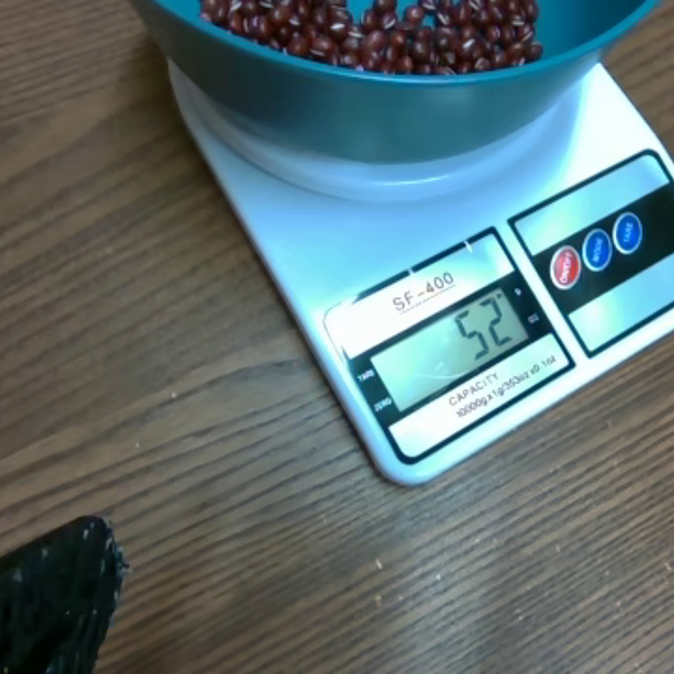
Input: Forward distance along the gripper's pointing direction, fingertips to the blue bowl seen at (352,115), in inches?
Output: about 3.2 inches
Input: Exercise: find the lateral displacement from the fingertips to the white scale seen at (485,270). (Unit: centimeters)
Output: right: 2.4 centimeters
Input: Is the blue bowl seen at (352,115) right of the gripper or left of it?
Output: left
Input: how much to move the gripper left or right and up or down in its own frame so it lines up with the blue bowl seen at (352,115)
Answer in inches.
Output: left: 0.6 inches, then up: 2.2 inches
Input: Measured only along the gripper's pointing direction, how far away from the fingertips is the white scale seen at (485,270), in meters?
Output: about 0.124 meters
